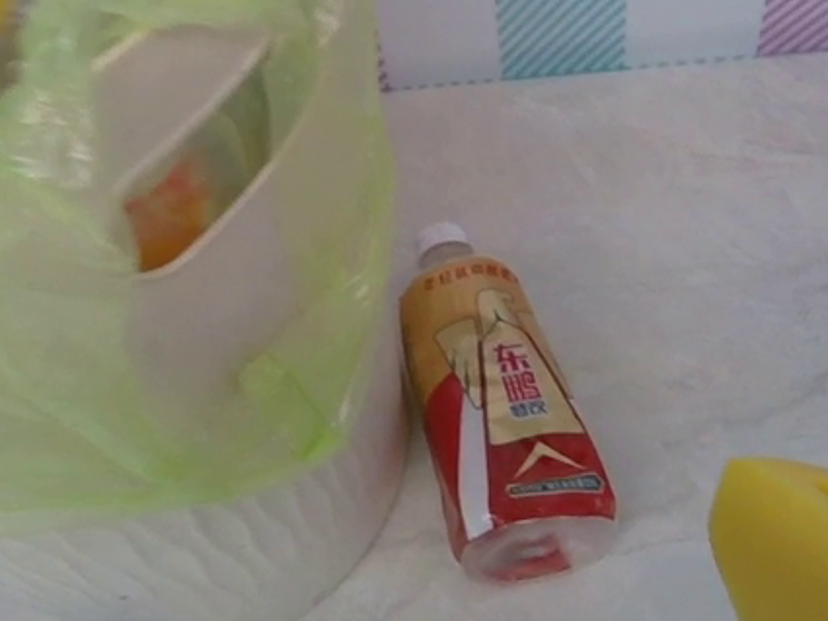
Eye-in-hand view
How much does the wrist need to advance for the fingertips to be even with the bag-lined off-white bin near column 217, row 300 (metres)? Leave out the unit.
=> 0.10
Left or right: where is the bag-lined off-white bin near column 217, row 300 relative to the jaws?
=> left
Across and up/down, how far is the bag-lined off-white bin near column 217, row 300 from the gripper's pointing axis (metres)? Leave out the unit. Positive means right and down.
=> [-0.03, 0.03]
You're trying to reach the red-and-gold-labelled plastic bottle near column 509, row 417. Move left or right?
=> right
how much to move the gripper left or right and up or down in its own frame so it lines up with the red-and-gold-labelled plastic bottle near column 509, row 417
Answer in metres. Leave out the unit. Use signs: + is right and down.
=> [0.08, 0.15]
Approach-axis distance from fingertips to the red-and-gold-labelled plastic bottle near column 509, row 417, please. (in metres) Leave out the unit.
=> 0.19
